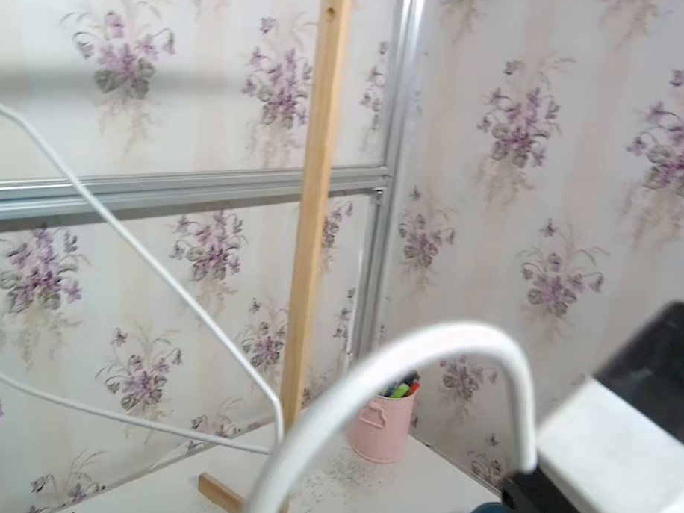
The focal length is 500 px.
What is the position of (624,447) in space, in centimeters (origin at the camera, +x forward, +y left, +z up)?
(9.6, -5.5, -3.5)

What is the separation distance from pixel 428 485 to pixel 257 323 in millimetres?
362

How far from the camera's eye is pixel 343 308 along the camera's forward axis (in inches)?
37.47

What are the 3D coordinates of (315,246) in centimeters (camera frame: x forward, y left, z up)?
(49.8, 2.7, 0.6)

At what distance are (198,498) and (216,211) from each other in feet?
1.232

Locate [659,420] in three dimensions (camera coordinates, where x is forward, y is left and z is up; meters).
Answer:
(0.096, -0.061, -0.030)

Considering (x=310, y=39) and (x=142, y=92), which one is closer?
(x=142, y=92)

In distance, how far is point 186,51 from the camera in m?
0.638

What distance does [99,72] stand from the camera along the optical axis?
1.887 feet

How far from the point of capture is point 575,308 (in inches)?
28.23

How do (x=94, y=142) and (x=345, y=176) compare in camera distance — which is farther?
(x=345, y=176)

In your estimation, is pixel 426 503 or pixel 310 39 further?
pixel 310 39

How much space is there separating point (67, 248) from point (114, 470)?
31.3cm

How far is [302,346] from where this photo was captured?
52.5cm

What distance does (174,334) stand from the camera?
2.343ft

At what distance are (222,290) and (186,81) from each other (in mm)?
272

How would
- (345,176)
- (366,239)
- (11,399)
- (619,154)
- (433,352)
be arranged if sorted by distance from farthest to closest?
1. (366,239)
2. (345,176)
3. (619,154)
4. (11,399)
5. (433,352)

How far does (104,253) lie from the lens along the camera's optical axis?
61.9 centimetres

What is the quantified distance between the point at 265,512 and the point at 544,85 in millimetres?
755

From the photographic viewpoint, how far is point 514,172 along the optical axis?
0.763 meters

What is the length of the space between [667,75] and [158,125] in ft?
1.976

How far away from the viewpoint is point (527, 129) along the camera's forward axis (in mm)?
745

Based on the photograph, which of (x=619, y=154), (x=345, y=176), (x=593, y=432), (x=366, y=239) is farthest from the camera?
(x=366, y=239)
